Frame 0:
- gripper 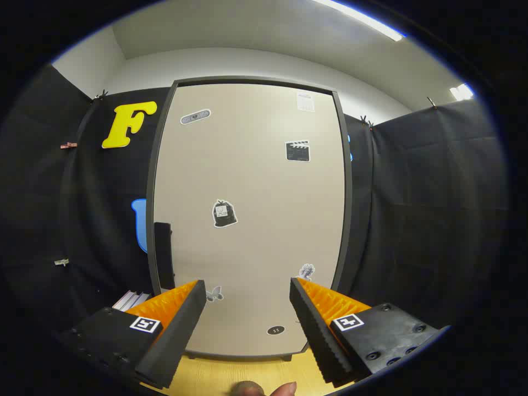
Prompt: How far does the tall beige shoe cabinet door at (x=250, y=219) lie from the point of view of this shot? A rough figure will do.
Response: Somewhere near 28 centimeters.

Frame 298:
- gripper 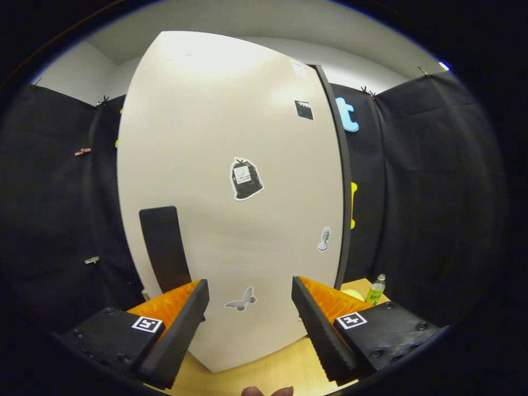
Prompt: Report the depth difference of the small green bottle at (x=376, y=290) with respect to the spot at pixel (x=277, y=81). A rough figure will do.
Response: The small green bottle at (x=376, y=290) is farther by 19 centimeters.

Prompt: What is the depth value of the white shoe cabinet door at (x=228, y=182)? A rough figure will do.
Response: Approximately 27 centimeters.

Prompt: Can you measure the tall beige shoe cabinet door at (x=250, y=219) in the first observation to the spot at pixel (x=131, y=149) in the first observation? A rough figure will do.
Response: About 76 centimeters apart.

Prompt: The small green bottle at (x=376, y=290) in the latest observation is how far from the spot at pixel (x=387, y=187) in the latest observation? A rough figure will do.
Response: My estimate is 74 centimeters.

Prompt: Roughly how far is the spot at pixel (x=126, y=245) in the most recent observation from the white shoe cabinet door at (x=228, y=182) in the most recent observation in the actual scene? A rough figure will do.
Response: Somewhere around 82 centimeters.

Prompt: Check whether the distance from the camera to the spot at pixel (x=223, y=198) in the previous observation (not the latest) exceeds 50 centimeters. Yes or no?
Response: No.

